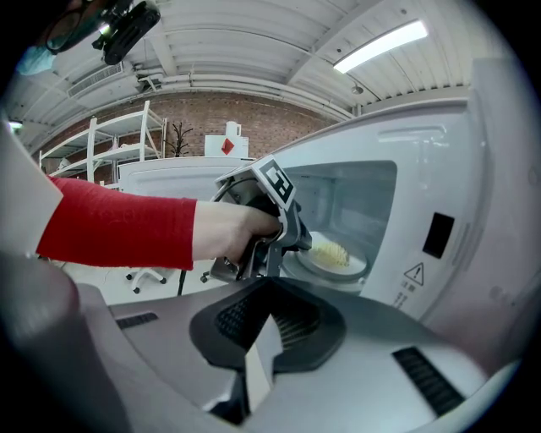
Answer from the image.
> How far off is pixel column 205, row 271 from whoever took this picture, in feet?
Around 4.0ft
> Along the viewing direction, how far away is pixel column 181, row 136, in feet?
Around 4.1ft
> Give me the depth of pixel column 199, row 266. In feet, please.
Around 4.1ft
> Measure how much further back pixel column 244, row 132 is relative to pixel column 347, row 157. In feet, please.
Around 5.7ft
